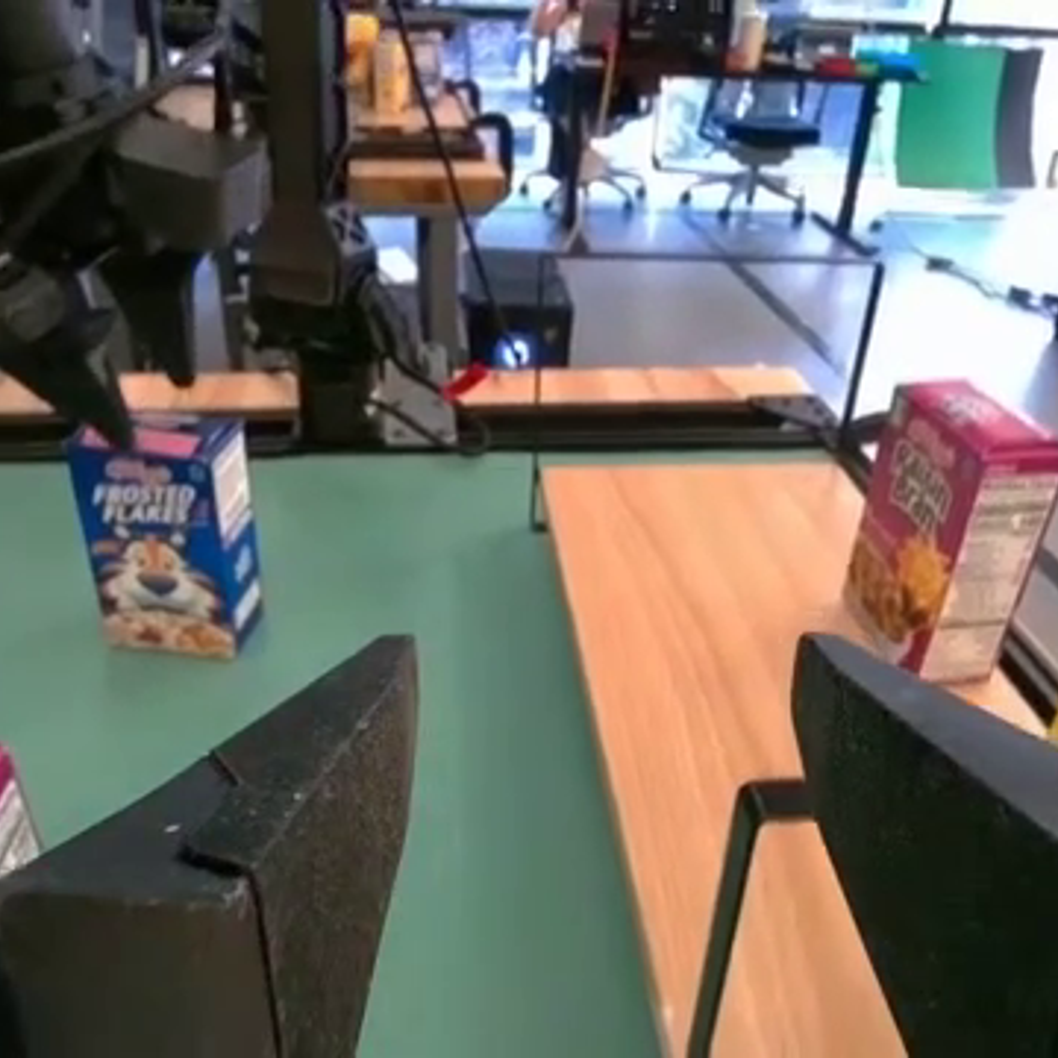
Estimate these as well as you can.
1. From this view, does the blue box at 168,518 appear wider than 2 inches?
Yes.
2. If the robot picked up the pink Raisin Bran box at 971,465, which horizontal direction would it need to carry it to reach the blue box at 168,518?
Left.
